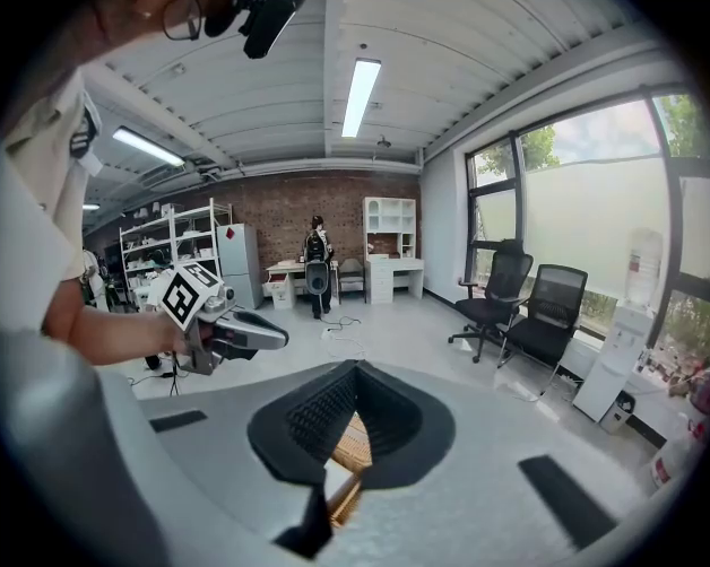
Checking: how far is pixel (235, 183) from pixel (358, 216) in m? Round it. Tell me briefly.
They're about 2.7 m apart.
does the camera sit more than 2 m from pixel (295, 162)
Yep
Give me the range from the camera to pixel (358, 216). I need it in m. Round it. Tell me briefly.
Its depth is about 3.3 m.
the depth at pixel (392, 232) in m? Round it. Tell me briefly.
The camera is 3.2 m from pixel (392, 232).
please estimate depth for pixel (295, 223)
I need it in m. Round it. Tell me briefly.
3.2 m.
